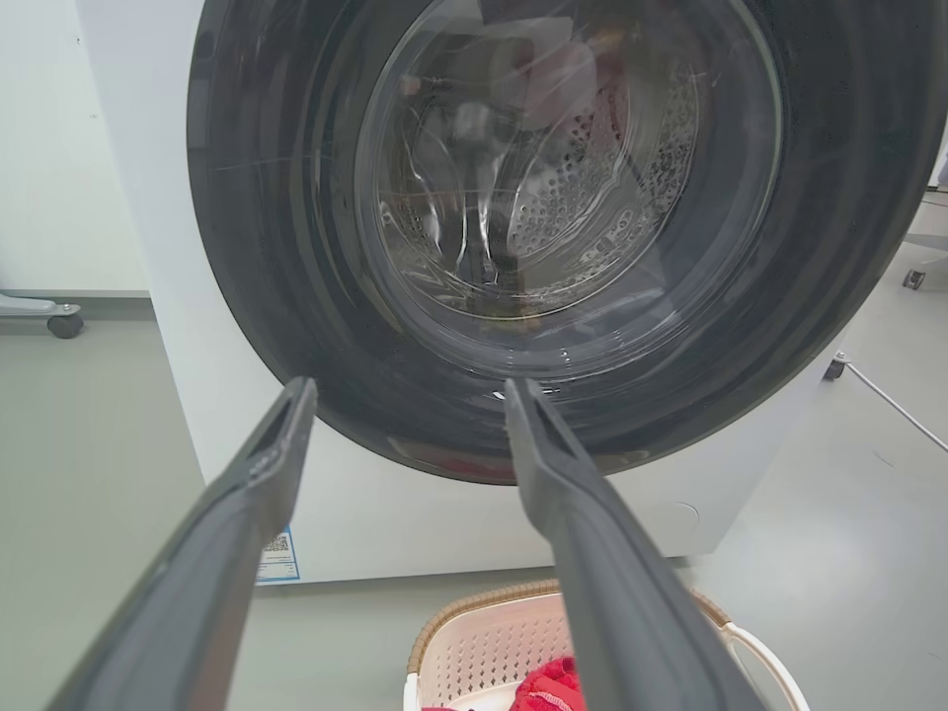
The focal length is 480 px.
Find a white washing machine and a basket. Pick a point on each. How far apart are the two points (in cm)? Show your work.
White washing machine: pixel (575, 194), depth: about 36.9 cm
Basket: pixel (496, 635), depth: about 45.8 cm
Offset across the image: about 39.0 cm
Depth offset = 45.8 - 36.9 = 8.9 cm
Total distance = sqrt(offset across the image^2 + depth offset^2) = sqrt(39.0^2 + 8.9^2) = 40.0 cm
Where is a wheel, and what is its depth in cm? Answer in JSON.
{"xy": [65, 327], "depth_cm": 97.6}
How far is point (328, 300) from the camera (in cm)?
34.2
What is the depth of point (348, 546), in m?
0.527
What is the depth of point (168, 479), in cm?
68.9
